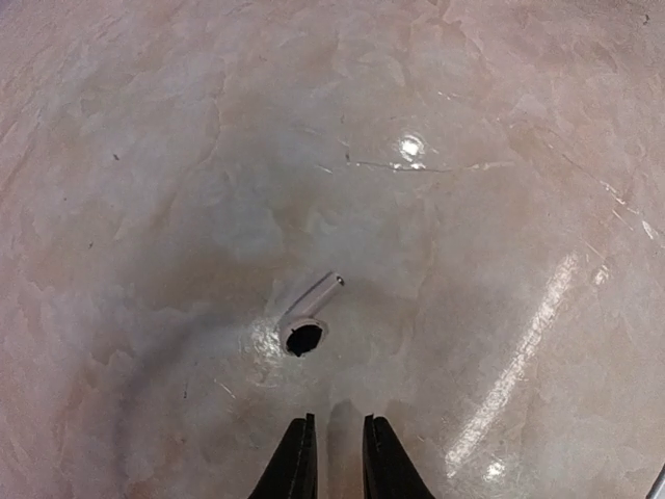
dist the glossy beige marbled tabletop at (488, 239) to the point at (551, 262)? -> 2.8 cm
How distant is the point at (358, 303) from the pale short-stemmed earbud at (309, 317)? -> 1.8 cm
What's the length of the vector from the point at (324, 232) to the point at (613, 41)? -> 21.7 cm
Please estimate how far the point at (270, 233) lies from the point at (255, 424). -> 7.2 cm
How far is the glossy beige marbled tabletop at (488, 239) from where the picture was taken? -> 13.1 cm
So how far away from us is the pale short-stemmed earbud at (309, 317) in this picture? -> 12.9 cm
Could you estimate how far the point at (270, 233) is from the camera? -> 13.9 cm
